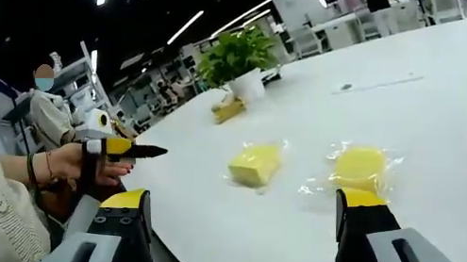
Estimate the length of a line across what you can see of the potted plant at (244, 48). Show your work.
Real span ≈ 29.1 cm
Endpoints: (228, 85), (254, 26)
Apparent span = √((254 - 228)² + (85 - 26)²) = 64 px
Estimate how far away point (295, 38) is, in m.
3.569
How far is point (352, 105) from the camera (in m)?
0.444
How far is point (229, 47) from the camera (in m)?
0.804
